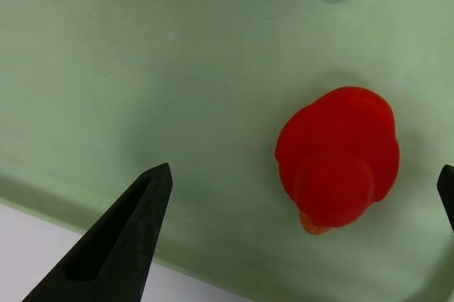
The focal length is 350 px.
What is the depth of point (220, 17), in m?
0.138
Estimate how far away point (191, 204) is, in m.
0.156
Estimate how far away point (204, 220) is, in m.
0.157
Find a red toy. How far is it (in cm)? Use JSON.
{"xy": [340, 152], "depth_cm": 11.3}
